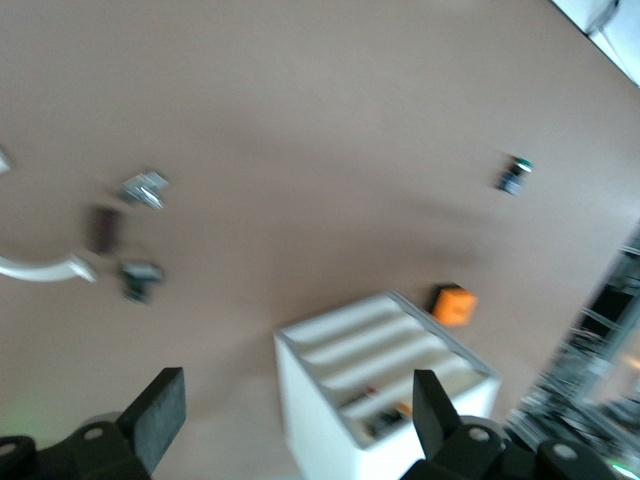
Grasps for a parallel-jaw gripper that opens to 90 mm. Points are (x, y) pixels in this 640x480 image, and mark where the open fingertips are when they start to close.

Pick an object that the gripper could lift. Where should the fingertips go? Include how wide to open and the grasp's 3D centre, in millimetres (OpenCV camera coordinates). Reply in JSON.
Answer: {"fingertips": [[84, 228], [126, 230]], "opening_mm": 50, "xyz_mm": [-297, -20, 526]}

